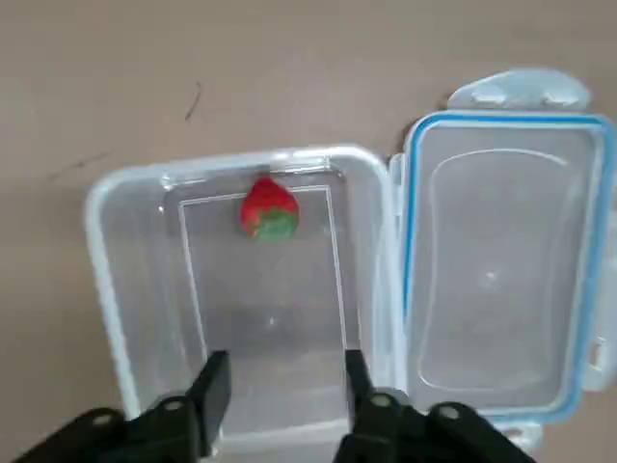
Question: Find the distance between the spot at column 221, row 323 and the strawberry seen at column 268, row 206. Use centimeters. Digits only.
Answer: 8.9

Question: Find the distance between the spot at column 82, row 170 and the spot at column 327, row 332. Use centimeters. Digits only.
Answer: 17.4

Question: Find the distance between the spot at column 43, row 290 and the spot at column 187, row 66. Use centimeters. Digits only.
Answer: 15.8

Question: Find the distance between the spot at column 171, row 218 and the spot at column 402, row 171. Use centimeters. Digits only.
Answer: 13.7

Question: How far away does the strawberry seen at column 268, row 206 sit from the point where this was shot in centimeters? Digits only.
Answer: 18.9

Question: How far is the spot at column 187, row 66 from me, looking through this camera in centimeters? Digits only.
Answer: 20.4

